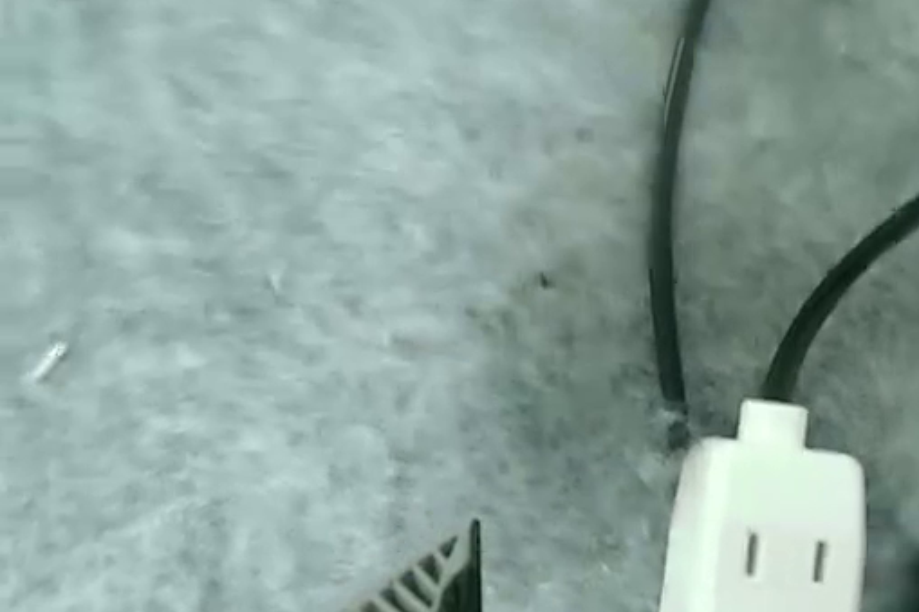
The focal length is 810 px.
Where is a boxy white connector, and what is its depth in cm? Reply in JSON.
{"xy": [768, 526], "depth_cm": 13.1}
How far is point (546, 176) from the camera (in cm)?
14.2
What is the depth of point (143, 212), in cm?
14.0
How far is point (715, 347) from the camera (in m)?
0.147
